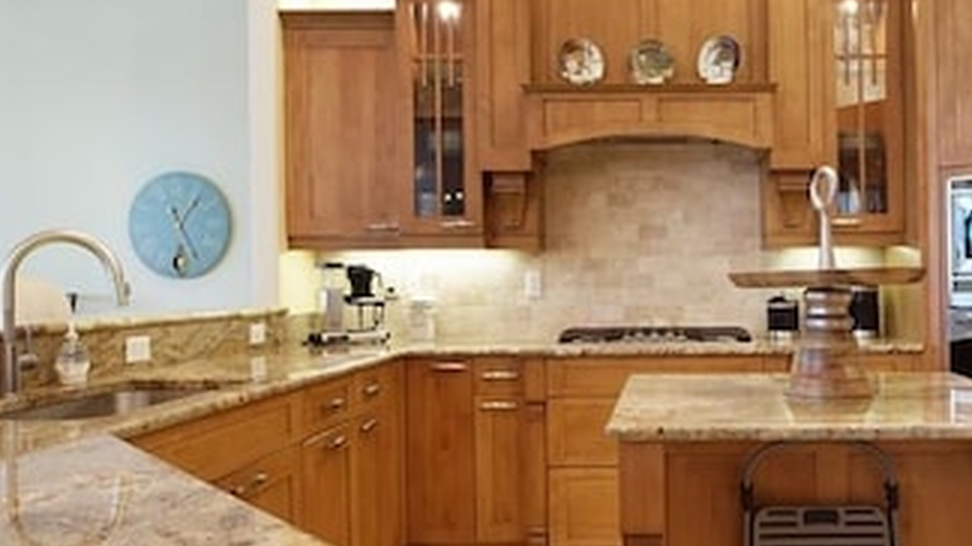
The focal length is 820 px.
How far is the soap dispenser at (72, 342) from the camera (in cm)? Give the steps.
Edges: (69, 303), (86, 383)
Physical span ≈ 22.7 cm
Apparent span = √((86 - 69)² + (383 - 303)²) = 82 px
Depth = focal length × physical span / apparent span = 820 × 22.7 / 82 = 227.0 cm
